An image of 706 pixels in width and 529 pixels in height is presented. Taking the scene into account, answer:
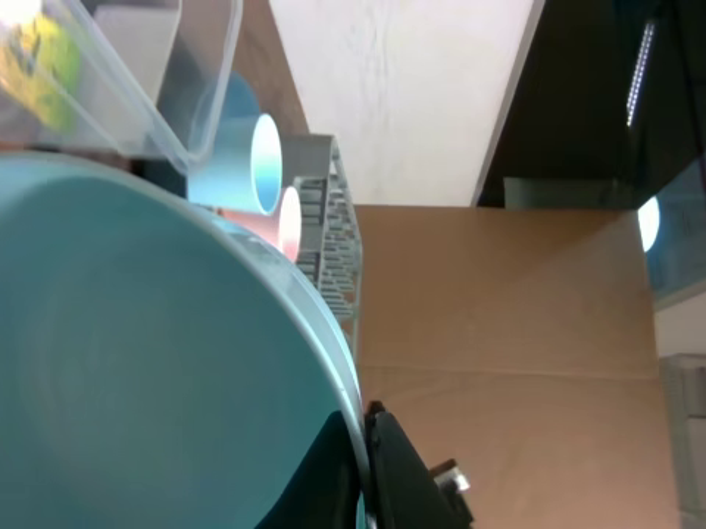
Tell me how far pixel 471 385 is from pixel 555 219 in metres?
0.451

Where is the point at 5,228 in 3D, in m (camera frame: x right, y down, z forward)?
(-0.082, -0.008, 0.112)

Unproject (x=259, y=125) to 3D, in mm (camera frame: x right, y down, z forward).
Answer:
(-70, -104, 357)

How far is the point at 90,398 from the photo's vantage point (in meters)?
0.138

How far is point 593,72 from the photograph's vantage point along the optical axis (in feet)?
3.859

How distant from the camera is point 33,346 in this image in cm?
13.1

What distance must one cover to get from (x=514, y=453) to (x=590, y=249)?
19.91 inches

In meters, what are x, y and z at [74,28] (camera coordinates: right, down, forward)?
(-0.088, -0.074, 0.150)

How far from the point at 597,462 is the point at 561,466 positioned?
0.257 ft

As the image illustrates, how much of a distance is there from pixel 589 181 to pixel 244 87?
1.286 meters

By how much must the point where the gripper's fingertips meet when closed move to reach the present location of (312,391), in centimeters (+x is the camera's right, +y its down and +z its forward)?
(-1.0, -0.1, 2.7)

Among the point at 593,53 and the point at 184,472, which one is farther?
the point at 593,53

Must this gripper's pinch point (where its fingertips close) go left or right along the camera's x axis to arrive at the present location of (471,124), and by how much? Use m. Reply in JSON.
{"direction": "right", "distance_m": 0.215}

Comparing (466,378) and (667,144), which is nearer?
(466,378)

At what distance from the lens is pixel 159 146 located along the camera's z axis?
20.4 cm

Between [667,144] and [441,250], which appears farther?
[667,144]

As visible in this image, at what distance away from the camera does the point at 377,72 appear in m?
0.751

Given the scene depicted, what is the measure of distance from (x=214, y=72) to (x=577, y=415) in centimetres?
105.8

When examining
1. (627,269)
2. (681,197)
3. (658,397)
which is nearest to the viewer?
(658,397)

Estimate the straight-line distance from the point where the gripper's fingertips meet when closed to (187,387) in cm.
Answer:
6.4

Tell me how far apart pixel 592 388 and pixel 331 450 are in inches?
44.80

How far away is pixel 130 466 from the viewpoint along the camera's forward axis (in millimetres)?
141

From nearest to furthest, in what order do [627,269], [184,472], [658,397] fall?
[184,472]
[658,397]
[627,269]

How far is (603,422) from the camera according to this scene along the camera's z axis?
1029mm

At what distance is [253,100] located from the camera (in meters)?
0.449

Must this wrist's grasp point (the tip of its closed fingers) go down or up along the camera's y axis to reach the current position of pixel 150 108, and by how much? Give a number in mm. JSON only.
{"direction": "up", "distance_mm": 94}

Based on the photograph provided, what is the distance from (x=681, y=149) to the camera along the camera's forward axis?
1608 mm
